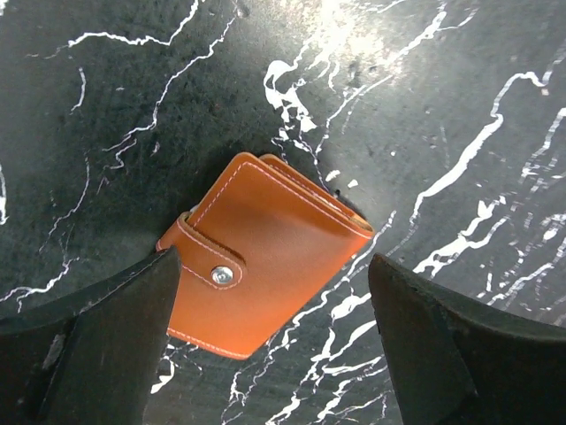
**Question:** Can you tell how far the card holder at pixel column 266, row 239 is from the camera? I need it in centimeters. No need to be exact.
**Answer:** 15

